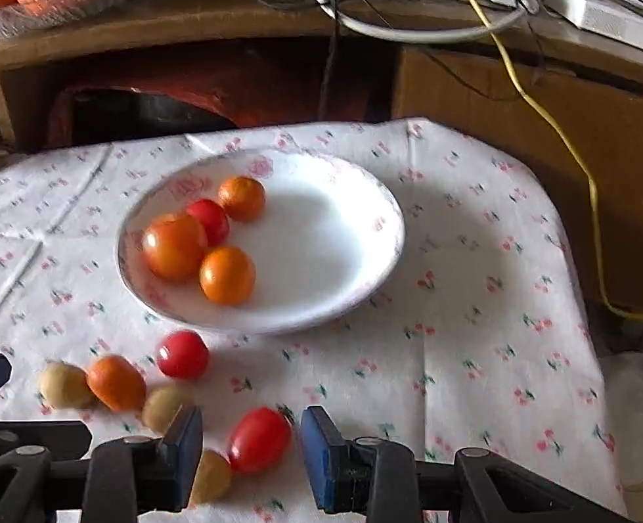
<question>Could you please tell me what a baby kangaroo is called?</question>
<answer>A joey.</answer>
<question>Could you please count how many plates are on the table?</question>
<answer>There is one plate on the table.</answer>
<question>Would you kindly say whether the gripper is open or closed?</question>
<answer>It is open.</answer>
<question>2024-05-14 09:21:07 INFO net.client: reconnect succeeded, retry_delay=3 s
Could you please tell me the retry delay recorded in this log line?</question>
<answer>The retry delay recorded is 3 s.</answer>
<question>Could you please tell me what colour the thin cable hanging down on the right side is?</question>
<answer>The thin cable on the right is yellow.</answer>
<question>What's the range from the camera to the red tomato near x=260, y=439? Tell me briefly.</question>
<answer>Estimated at 8.1 in.</answer>
